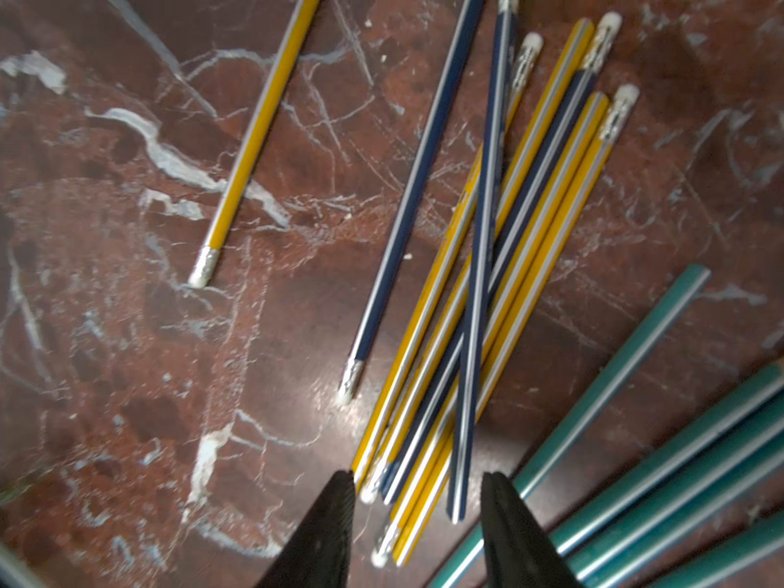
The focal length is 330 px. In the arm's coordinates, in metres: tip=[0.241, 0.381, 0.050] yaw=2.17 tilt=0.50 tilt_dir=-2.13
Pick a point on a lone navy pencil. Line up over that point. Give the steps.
Lone navy pencil: at (409, 203)
Spot straight below the gripper: (437, 433)
Gap right in the image ≈ -0.012 m
Gap up in the image ≈ 0.084 m
Image right, in the arm's axes = (cos(yaw), sin(yaw)) = (cos(2.17), sin(2.17)) = (-0.564, 0.826)
Image up, in the arm's axes = (-sin(yaw), cos(yaw)) = (-0.826, -0.564)
Move = gap right * image right + gap up * image up = -0.012 * (-0.564, 0.826) + 0.084 * (-0.826, -0.564) = (-0.063, -0.057) m
Goal = tip + move = (0.241, 0.381) + (-0.063, -0.057) = (0.178, 0.324) m
Length of the move = sqrt((-0.063)^2 + (-0.057)^2) = 0.085 m
Lined up to begin with (within 0.02 m)? 0.085 >= 0.02, so no
